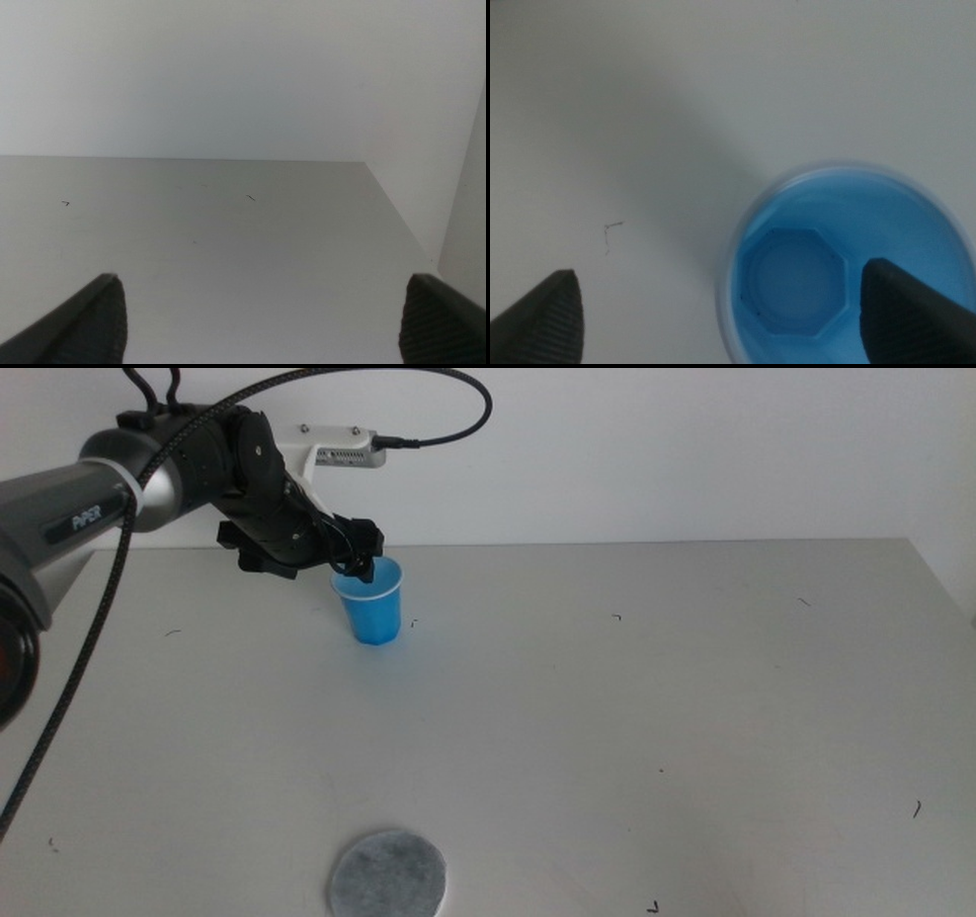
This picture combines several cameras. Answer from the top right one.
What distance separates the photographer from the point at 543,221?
7.59 inches

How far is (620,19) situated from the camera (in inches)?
8.58

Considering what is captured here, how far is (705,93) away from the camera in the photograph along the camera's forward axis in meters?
0.213

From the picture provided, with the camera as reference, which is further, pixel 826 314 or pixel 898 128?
pixel 898 128

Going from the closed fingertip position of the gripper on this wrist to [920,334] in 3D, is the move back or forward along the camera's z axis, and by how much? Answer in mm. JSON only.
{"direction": "back", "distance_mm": 28}

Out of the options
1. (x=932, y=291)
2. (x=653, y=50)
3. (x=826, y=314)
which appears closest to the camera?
(x=932, y=291)

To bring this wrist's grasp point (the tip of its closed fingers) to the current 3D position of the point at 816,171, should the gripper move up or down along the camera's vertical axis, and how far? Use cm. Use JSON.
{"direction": "up", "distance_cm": 3.6}

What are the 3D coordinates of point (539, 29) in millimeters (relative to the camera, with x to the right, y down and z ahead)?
(-91, -72, 213)

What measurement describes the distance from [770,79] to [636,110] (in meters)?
0.064

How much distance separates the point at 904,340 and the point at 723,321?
10.4cm

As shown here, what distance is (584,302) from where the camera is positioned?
187mm

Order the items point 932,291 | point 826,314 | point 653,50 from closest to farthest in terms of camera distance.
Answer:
point 932,291
point 826,314
point 653,50

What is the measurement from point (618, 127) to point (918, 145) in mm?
138

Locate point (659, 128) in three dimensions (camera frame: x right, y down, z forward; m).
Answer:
(-0.033, -0.025, 0.207)

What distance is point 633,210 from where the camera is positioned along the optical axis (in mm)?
198

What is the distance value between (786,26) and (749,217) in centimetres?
9.6

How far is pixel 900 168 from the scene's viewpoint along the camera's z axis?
213mm

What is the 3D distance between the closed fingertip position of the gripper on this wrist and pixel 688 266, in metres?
0.077

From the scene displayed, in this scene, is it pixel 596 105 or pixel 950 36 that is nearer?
pixel 596 105

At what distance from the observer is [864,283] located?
0.389ft

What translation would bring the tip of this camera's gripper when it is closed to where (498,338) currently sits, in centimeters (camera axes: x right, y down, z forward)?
(-4.1, -0.2, -3.7)

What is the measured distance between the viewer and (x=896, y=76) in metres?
0.224

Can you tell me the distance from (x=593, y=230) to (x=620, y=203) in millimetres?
16

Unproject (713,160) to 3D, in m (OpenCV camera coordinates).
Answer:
(-0.009, -0.010, 0.206)

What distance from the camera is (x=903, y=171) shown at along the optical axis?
0.213 meters

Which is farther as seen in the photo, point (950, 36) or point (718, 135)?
point (950, 36)

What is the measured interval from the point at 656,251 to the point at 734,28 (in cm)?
11.3
